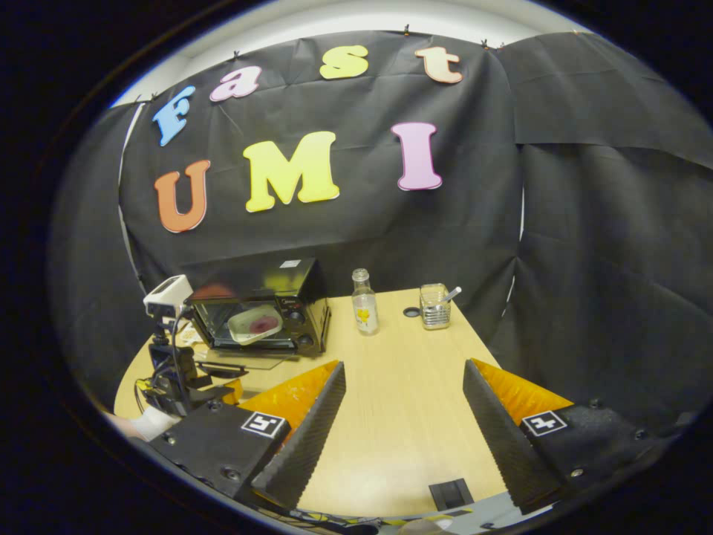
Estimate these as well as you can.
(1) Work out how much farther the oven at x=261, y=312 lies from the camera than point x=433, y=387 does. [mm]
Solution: 173 millimeters
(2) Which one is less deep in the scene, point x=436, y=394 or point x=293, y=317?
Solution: point x=436, y=394
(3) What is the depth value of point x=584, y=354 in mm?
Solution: 476 millimeters
